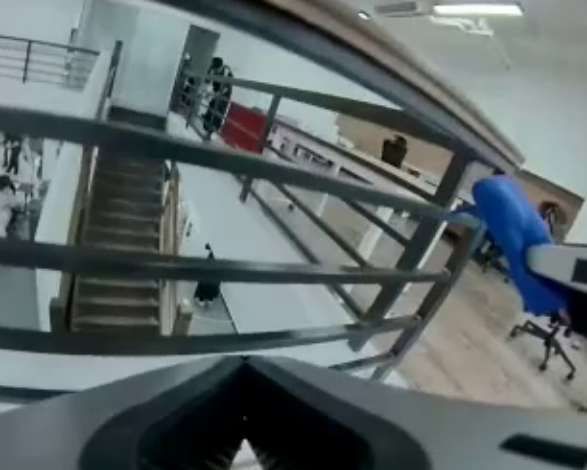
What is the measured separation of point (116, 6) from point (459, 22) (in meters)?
7.129

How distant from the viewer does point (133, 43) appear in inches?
215.43

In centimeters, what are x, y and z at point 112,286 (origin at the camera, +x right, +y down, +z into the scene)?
(-254.3, 78.8, 359.1)

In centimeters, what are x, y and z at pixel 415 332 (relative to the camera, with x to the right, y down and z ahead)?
(42.5, 33.8, 97.4)

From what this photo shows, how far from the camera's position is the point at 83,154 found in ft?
10.947

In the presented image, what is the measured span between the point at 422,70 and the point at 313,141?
1.159 m

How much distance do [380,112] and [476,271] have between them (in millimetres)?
3215

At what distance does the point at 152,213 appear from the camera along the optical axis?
4.371 metres

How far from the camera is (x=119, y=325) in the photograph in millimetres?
3455

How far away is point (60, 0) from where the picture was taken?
340.5cm

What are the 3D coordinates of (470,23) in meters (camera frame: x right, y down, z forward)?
(2.381, -2.598, 2.954)

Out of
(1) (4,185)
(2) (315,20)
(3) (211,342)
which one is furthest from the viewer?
(1) (4,185)

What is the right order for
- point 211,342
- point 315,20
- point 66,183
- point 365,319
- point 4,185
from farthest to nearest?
1. point 4,185
2. point 66,183
3. point 365,319
4. point 211,342
5. point 315,20

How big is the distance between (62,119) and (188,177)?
3300 mm

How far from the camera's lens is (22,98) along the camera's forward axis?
12.225 ft

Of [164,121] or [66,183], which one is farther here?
[164,121]

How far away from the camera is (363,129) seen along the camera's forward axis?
6140 mm

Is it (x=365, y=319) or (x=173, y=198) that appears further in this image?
(x=173, y=198)

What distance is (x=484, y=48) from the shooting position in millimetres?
3852

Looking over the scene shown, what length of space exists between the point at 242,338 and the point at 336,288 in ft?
2.575

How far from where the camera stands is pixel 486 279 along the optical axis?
3.351m

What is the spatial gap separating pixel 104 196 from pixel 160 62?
4.312 metres
